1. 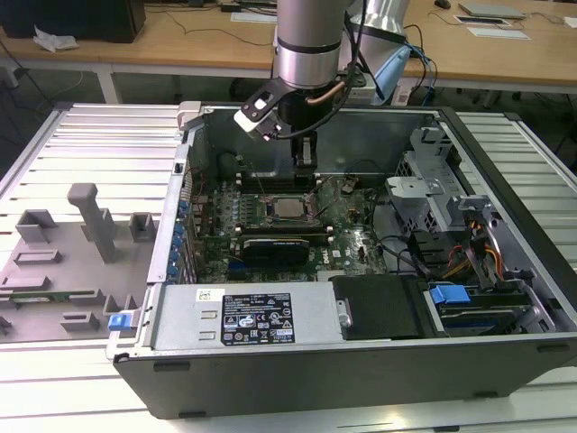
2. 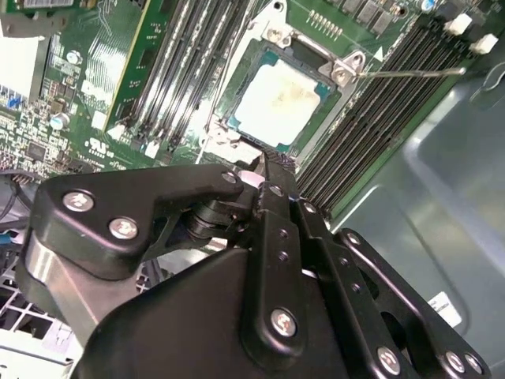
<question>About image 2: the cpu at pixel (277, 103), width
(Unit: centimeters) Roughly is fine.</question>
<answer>My estimate is 4 centimeters.</answer>
